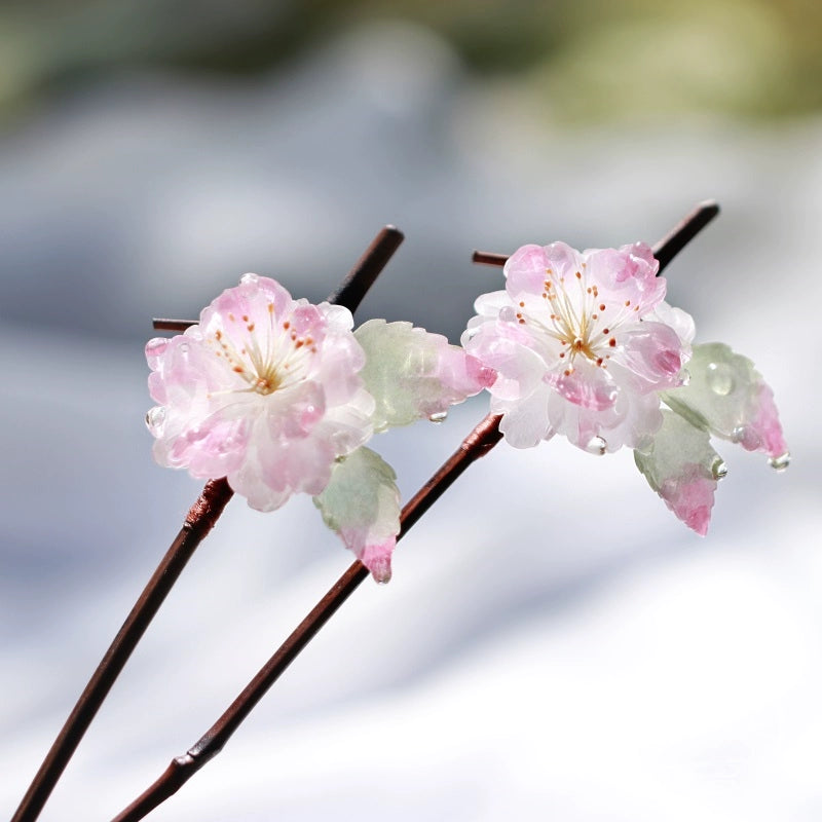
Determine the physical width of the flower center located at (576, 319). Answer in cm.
About 1.5 centimeters across.
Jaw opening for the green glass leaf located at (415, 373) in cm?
Roughly 1.5 centimeters.
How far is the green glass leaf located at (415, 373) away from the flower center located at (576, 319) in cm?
Roughly 2.8 centimeters in a straight line.
